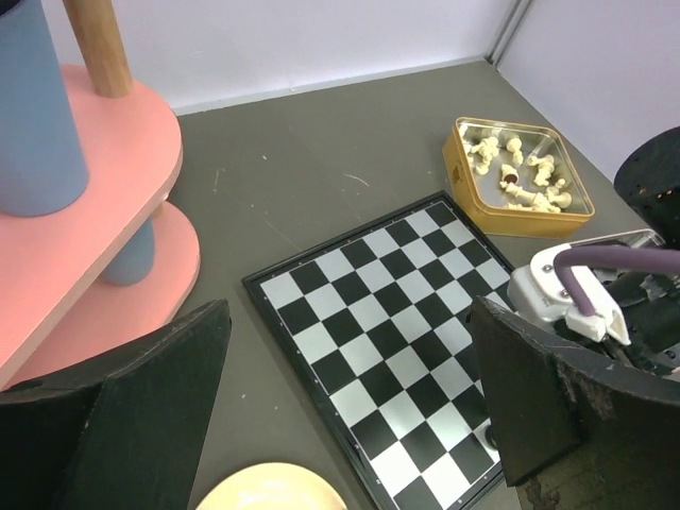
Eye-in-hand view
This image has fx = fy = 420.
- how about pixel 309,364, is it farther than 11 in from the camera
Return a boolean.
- true
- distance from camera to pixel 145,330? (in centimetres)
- Its depth is about 40.5 cm.
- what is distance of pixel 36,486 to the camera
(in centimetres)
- Depth: 6.4 cm.
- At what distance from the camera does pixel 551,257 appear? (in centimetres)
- Roughly 25.9 cm from the viewpoint.
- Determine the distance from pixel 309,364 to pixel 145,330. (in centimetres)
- I get 16.6 cm.
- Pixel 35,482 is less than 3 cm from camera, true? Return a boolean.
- false
